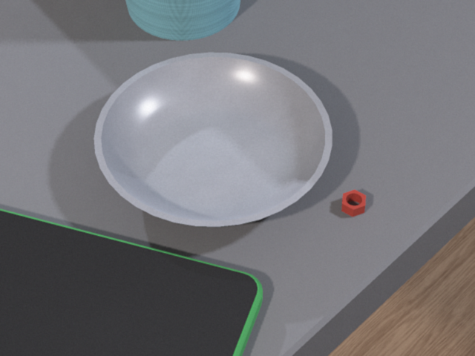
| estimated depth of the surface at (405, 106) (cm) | 58.0 |
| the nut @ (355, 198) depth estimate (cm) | 54.2 |
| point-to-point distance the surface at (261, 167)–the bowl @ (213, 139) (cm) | 2.6 |
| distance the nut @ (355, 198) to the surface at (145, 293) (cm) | 10.1 |
